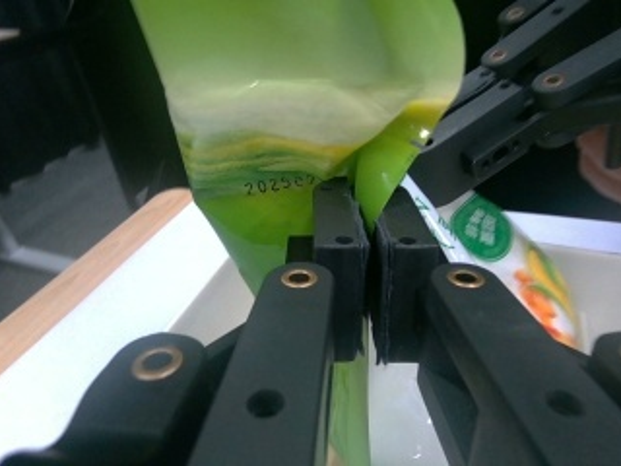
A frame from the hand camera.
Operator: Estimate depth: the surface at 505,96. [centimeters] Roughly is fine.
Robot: 14 centimetres
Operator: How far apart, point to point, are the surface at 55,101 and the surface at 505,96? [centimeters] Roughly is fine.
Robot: 237 centimetres
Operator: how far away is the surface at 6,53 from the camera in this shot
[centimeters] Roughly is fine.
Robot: 98 centimetres
